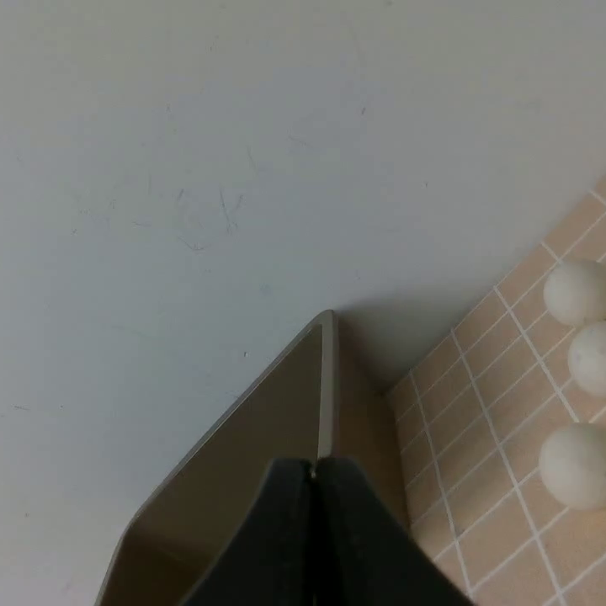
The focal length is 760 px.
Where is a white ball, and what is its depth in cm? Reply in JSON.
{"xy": [585, 464], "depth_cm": 34.1}
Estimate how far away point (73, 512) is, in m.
0.716
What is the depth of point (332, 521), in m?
0.094
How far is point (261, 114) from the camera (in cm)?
54.8
